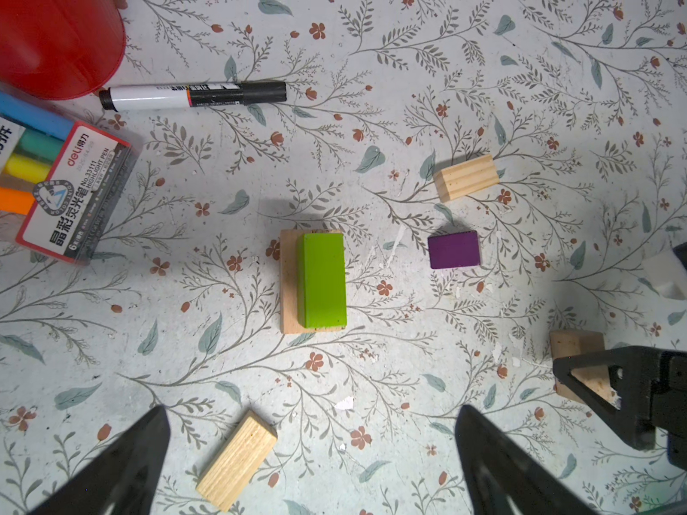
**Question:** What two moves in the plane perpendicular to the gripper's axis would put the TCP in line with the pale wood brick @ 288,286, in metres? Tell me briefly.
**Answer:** Shift 0.015 m left and 0.031 m down.

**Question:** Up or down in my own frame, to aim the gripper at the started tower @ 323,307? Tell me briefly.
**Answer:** Move down.

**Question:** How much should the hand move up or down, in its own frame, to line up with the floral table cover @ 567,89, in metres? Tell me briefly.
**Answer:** Go 0.101 m up.

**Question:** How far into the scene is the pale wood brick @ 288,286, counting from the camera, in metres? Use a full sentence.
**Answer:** Seen from the camera, the pale wood brick @ 288,286 lies at a depth of 0.223 m.

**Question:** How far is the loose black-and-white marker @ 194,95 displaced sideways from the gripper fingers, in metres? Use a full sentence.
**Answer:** Measured left/right from the fingertips, the loose black-and-white marker @ 194,95 sits 0.092 m left.

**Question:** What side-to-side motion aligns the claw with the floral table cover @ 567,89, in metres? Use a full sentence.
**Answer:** Relative to the jaws, the side-to-side position of the floral table cover @ 567,89 is 0.300 m right.

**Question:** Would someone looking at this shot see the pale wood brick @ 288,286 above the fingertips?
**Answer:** Yes.

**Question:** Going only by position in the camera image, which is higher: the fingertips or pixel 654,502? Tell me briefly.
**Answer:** The fingertips are higher in the camera image.

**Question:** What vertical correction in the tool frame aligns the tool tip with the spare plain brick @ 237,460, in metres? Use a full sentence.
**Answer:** In the tool frame, the up-or-down offset from the tool line to the spare plain brick @ 237,460 is 0.138 m down.

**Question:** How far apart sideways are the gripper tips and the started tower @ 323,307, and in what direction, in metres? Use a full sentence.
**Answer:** The left-right offset of the started tower @ 323,307 with respect to the end effector is 0.010 m right.

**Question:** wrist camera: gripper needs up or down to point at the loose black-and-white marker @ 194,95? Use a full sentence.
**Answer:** To line up on the loose black-and-white marker @ 194,95, the camera view shows the gripper should go up.

